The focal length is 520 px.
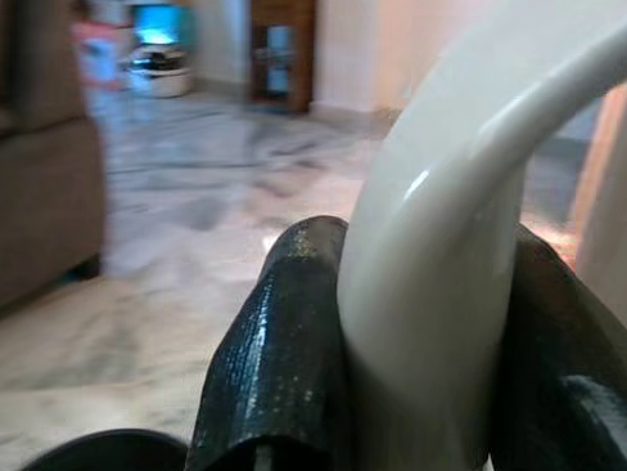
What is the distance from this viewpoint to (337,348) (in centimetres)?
6.0

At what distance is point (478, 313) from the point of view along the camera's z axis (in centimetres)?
5.8

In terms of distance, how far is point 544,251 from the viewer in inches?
2.81

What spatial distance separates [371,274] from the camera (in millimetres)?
57

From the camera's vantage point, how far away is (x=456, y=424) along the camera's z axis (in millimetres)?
64

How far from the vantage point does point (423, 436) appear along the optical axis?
0.209 ft

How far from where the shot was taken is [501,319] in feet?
0.203

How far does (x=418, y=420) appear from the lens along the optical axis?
63 mm

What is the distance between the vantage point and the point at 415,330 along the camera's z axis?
0.057 metres

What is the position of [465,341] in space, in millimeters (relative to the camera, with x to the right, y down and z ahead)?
(17, 12, 59)

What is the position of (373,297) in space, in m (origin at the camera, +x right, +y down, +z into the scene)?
(0.007, 0.007, 0.058)
